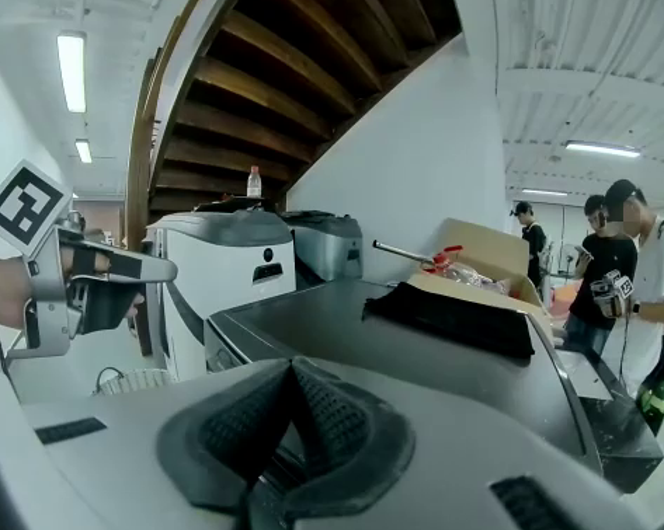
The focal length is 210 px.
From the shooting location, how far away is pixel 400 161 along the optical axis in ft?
4.708

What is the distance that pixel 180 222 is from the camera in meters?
0.625

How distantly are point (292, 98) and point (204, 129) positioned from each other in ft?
2.064

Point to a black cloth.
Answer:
(455, 317)

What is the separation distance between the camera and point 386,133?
142.6 cm

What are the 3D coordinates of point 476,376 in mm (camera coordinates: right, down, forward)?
(204, 154, 257)

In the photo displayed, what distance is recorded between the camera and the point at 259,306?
45.2 cm

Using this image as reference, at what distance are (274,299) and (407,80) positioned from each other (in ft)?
5.812

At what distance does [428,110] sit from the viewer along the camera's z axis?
1253mm

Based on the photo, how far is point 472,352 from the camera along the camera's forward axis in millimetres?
316

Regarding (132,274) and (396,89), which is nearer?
(132,274)

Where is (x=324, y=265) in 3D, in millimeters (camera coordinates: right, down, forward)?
(-40, 4, 1252)

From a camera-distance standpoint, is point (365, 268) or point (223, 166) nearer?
point (223, 166)

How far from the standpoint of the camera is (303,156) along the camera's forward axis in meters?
1.670

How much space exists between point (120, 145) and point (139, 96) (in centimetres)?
295.2

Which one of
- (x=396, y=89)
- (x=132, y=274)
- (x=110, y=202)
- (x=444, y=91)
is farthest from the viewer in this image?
(x=110, y=202)

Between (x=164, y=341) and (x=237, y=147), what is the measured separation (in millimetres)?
1377

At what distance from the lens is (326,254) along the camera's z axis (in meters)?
1.242
